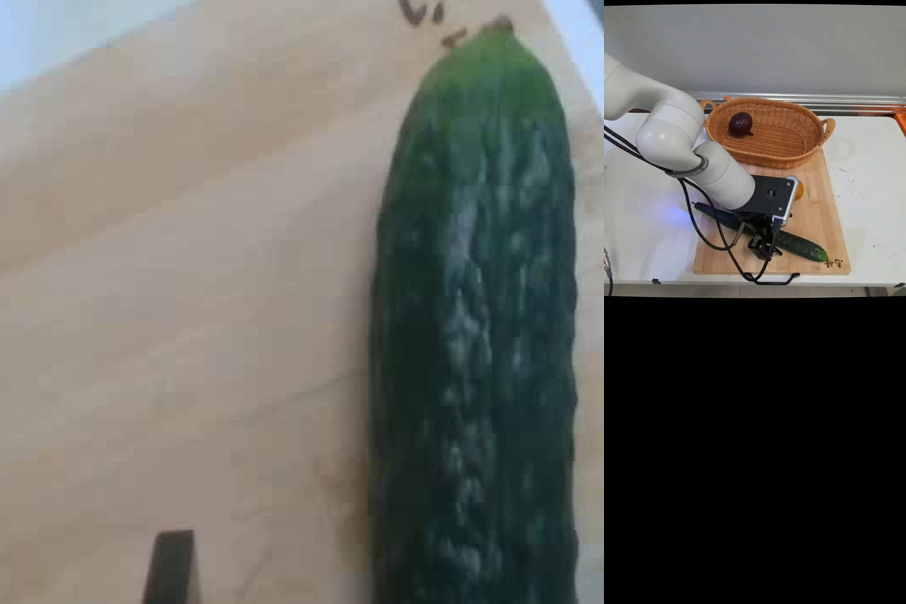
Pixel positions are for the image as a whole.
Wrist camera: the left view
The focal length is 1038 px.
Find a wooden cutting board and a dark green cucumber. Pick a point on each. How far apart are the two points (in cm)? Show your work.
Wooden cutting board: pixel (111, 312), depth ≈ 24.8 cm
Dark green cucumber: pixel (480, 363), depth ≈ 19.1 cm
Gap in the image plane ≈ 7.6 cm
Depth gap = 24.8 − 19.1 = 5.7 cm
Straight-line distance = √(gap in the image plane² + depth gap²) = √(7.6² + 5.7²) = 9.5 cm
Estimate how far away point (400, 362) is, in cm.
20.0
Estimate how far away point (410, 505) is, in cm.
19.3
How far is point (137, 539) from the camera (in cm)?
23.7
